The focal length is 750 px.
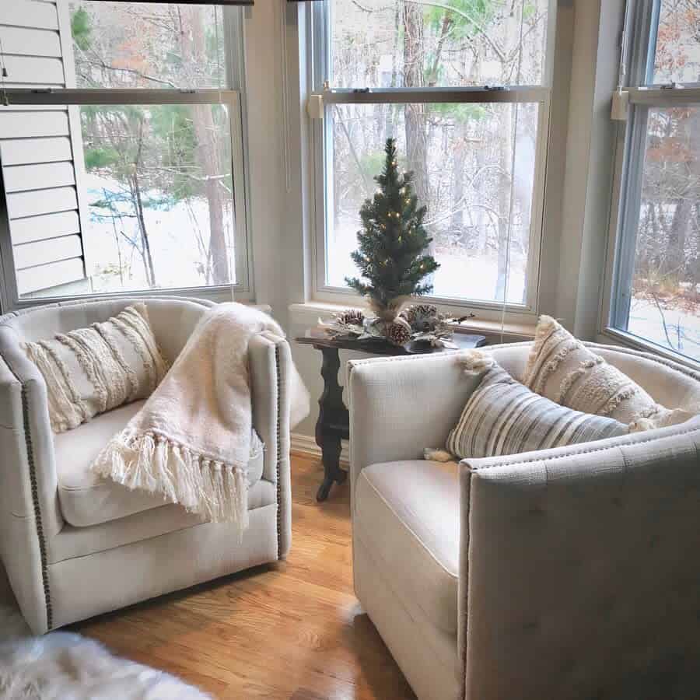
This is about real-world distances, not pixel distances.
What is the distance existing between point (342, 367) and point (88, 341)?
1079 mm

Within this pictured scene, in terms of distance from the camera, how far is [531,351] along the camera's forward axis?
209 cm

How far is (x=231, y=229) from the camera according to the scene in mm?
3127

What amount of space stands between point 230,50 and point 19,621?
2145 mm

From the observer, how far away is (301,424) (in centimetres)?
323

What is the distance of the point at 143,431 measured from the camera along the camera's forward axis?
6.78 feet

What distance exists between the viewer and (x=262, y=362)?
2.20 meters

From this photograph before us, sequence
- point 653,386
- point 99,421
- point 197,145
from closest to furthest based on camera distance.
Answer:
point 653,386 → point 99,421 → point 197,145

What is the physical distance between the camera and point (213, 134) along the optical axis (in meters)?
3.01

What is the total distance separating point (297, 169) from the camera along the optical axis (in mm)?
3004

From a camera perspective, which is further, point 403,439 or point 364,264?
point 364,264

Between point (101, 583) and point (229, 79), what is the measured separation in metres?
1.94

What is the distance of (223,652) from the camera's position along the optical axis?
79.3 inches

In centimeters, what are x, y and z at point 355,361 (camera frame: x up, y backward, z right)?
(-3, -201, 2)

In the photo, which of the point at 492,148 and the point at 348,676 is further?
the point at 492,148

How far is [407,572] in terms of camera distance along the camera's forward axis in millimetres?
1691

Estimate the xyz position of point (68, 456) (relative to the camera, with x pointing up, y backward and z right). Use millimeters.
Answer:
(-293, -2082, -775)

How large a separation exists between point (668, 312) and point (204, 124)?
186cm

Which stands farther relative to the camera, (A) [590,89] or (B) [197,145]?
(B) [197,145]

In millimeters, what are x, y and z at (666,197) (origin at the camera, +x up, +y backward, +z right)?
(463, -2297, 962)

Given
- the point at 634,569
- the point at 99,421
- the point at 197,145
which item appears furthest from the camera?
the point at 197,145

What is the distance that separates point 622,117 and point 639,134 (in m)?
0.08

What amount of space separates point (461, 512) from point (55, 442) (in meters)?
1.29
